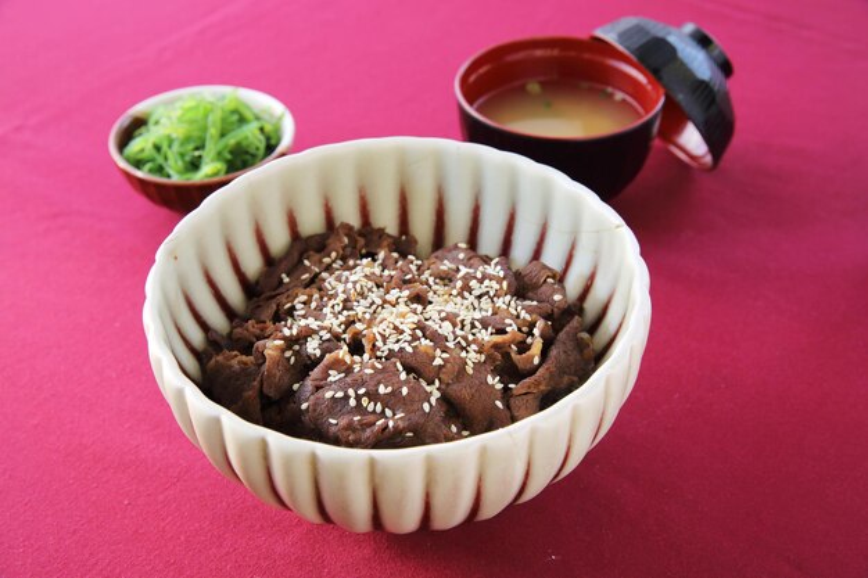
Compare the depth of the beef slice with sauce at (555,370) and the small red bowl at (566,64). Which is farther?
[A] the small red bowl
[B] the beef slice with sauce
Answer:
A
Camera distance of the gyudon beef bowl at (398,329)?
[A] 175 centimeters
[B] 70 centimeters
[C] 45 centimeters
[D] 111 centimeters
Answer:
C
I need to know which of the surface at (656,7) and the surface at (574,147) is farther from the camera.
[A] the surface at (574,147)
[B] the surface at (656,7)
Answer:
B
Work out how far the surface at (596,305) is from the camera's viewpoint.
[A] 47 centimeters
[B] 30 centimeters
Answer:
A
